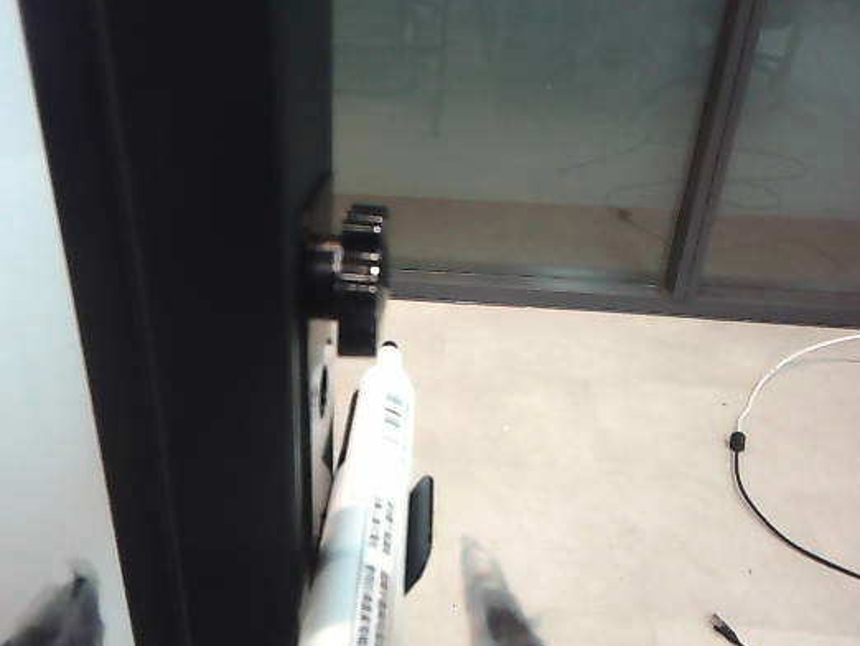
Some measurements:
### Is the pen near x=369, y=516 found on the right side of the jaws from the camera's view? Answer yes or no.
Yes.

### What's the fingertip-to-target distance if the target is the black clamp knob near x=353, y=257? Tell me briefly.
0.044 meters, roughly.

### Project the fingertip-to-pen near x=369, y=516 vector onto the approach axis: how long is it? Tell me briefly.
It's 0.025 meters.

